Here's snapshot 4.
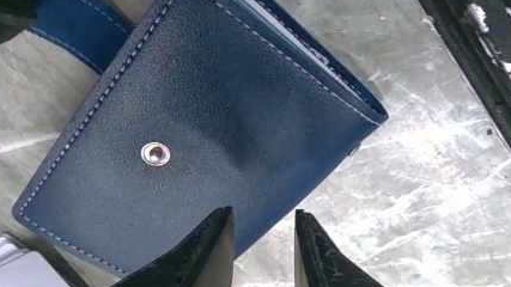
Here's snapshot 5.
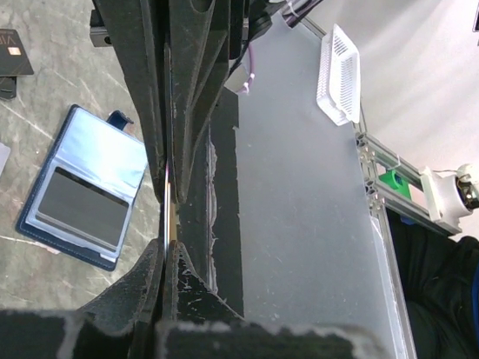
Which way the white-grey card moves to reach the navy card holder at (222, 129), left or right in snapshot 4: right.
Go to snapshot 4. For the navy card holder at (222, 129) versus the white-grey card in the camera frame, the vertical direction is up.
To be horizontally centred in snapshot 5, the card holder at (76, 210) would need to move right.
